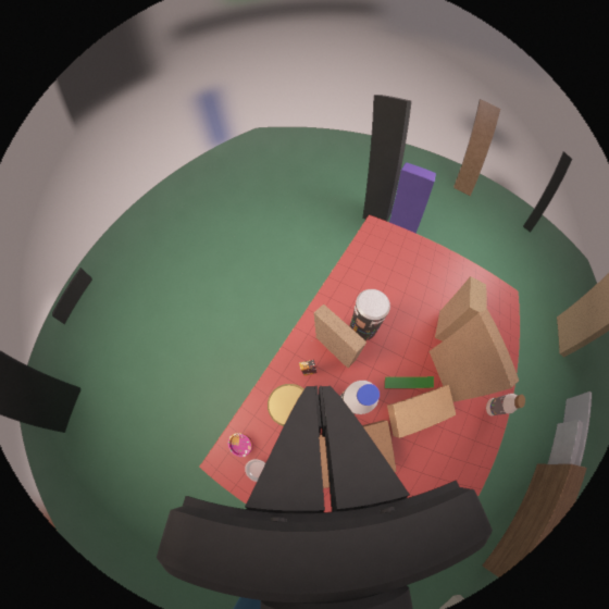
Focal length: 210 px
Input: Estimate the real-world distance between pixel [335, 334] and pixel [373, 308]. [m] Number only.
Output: 0.09
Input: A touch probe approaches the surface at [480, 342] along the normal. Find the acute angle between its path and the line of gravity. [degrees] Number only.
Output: 90
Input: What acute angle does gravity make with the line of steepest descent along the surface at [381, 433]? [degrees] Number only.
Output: 90
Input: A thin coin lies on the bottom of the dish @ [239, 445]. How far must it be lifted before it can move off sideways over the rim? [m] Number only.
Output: 0.01
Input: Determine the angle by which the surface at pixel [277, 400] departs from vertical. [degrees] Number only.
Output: 90
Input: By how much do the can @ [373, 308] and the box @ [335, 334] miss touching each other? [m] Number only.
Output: 0.04
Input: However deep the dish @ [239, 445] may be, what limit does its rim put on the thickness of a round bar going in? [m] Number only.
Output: 0.05
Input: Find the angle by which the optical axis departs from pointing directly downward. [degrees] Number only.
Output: 30
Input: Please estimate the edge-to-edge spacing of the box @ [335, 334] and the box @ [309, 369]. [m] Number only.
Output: 0.05
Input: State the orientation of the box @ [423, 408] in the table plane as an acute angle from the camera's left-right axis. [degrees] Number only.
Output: 8
